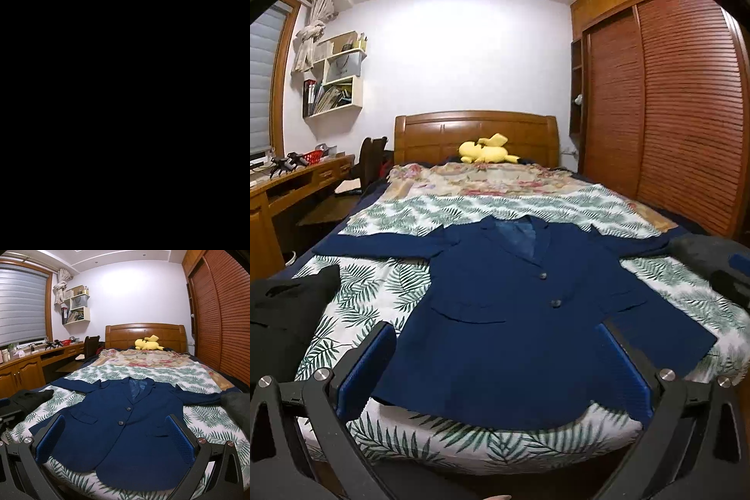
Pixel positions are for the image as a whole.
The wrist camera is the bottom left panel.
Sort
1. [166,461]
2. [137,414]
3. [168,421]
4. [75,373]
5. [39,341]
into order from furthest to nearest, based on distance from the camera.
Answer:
1. [39,341]
2. [75,373]
3. [137,414]
4. [166,461]
5. [168,421]

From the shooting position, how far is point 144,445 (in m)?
0.290

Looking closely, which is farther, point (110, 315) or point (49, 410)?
point (110, 315)

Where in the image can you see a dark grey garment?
[246,413]

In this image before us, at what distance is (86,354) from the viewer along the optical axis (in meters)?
1.464

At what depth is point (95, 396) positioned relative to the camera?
558mm

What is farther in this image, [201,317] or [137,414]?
[201,317]

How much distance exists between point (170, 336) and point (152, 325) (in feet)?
1.134

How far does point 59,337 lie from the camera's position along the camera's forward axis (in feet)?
6.130

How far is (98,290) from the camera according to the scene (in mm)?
1776

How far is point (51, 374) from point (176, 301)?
2238mm

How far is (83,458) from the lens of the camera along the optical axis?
24.0 centimetres

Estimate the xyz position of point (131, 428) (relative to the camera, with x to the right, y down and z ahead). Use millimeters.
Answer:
(22, 173, 362)

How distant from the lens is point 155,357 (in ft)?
4.812

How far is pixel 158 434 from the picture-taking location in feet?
1.063

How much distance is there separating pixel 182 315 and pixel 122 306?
104.8 centimetres

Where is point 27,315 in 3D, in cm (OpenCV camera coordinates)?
(-139.1, -89.3, 113.2)

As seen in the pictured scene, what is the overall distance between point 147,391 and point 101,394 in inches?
9.25
